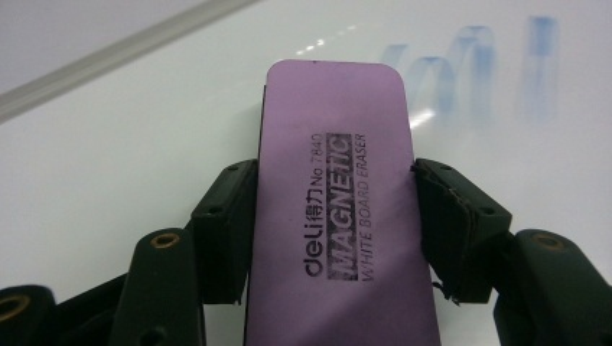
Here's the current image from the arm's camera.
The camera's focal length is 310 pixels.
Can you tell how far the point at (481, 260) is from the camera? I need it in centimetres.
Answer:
6.8 centimetres.
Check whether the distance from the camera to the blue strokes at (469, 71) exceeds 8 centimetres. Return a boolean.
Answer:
True
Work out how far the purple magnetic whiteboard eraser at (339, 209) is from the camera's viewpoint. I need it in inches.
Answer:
3.3 inches.
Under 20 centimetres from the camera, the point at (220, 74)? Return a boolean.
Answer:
True
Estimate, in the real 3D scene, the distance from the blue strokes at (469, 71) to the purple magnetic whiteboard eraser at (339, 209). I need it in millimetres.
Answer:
111 millimetres.
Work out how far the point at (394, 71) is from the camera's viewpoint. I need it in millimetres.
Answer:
105 millimetres.
